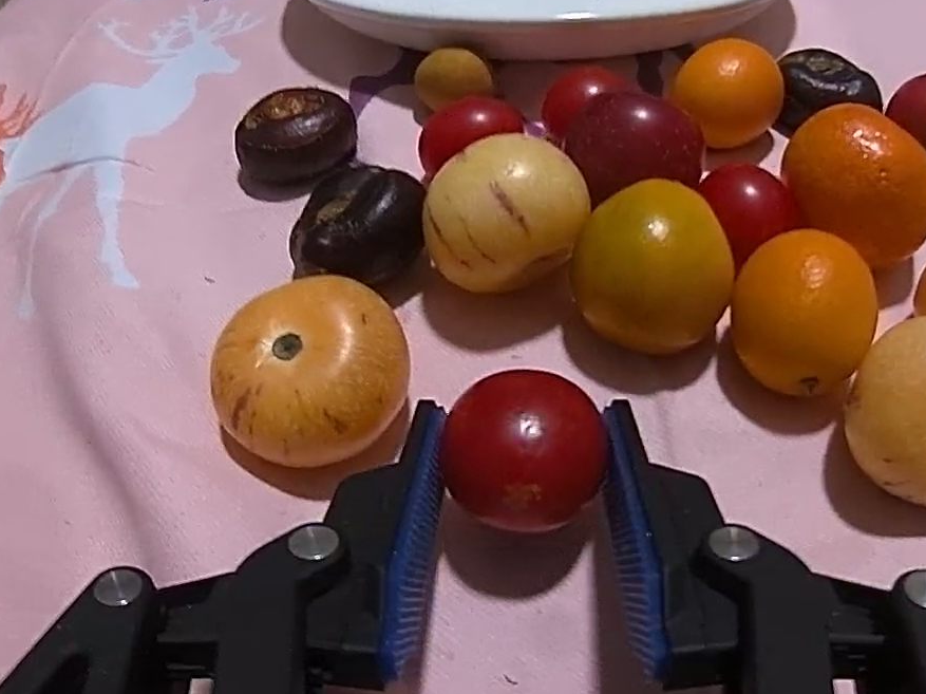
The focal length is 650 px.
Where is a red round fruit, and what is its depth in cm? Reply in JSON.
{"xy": [521, 454], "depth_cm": 10.1}
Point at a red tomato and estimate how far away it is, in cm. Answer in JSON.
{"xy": [456, 126], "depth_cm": 18.5}
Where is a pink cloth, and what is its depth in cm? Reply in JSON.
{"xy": [34, 441], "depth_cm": 13.2}
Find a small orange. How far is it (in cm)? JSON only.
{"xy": [861, 179], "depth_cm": 14.7}
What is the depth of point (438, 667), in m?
0.102
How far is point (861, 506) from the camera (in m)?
0.119
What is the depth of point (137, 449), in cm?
12.6
